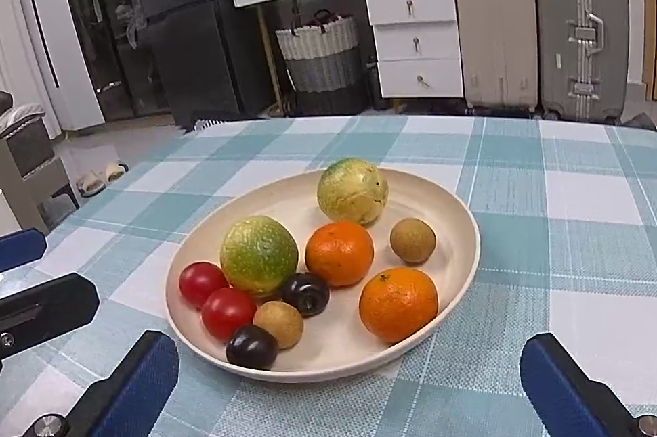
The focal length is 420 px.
If you extend the line from the small brown fruit near (410, 236) through the red tomato near (200, 279) beyond the red tomato near (200, 279), does it keep heading right or left horizontally?
[1] left [2] right

[1] left

When pixel columns are numbered from the left, which object has the smaller column index, the small brown fruit near (410, 236) or the red tomato near (200, 279)?
[1] the small brown fruit [2] the red tomato

[2] the red tomato

